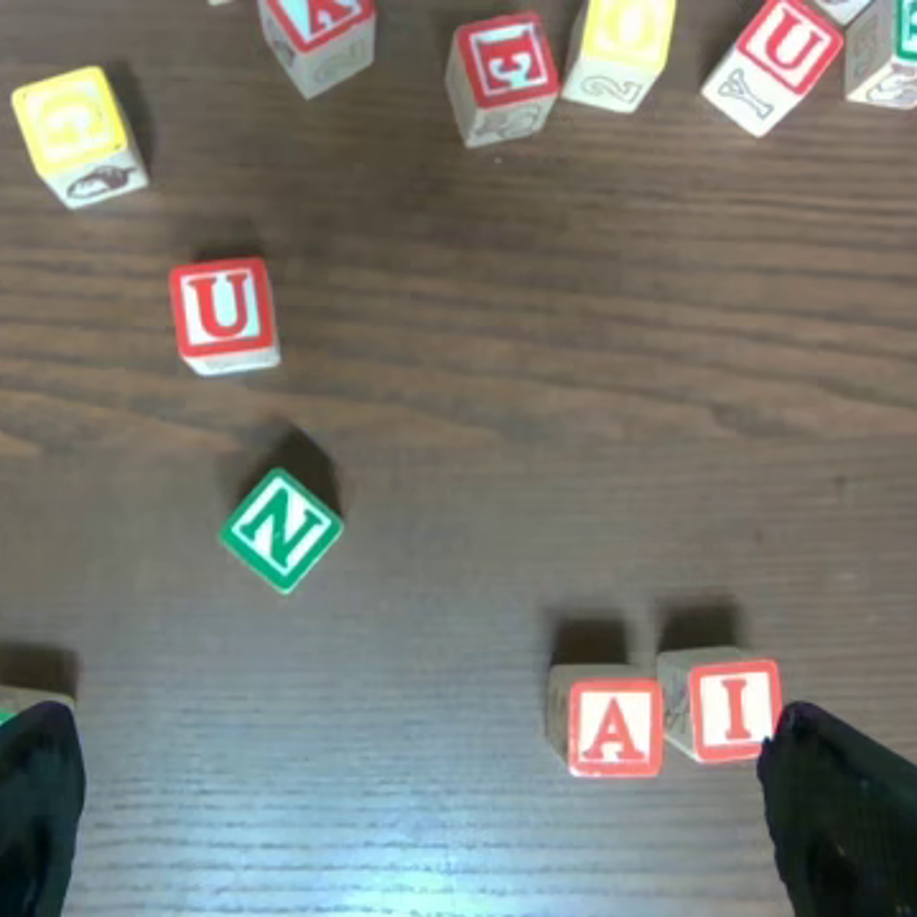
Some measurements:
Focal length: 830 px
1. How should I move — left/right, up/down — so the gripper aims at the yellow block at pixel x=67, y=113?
111 millimetres to the left, 56 millimetres up
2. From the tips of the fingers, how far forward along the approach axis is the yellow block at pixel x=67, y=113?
212 millimetres
